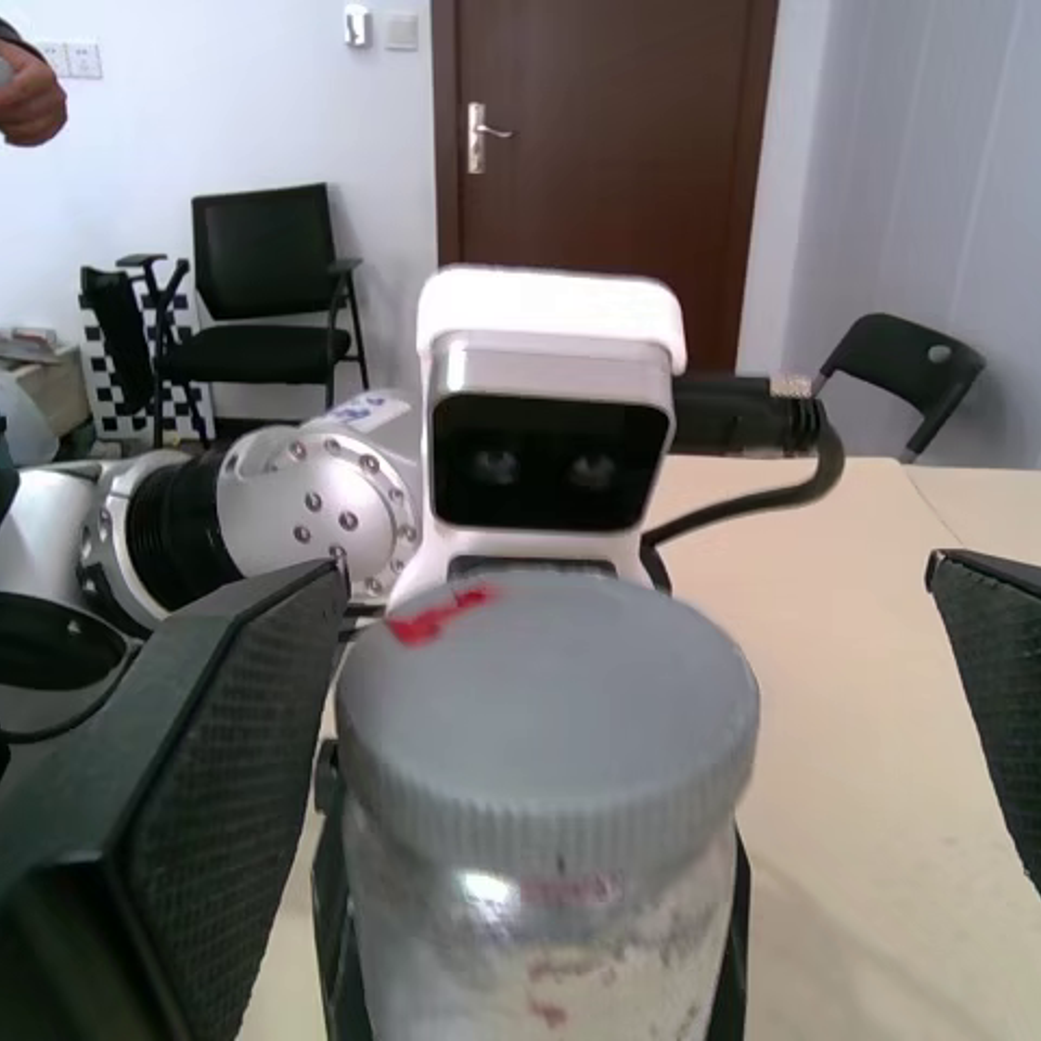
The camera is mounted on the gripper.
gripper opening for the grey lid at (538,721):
43 millimeters
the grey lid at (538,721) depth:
84 millimeters
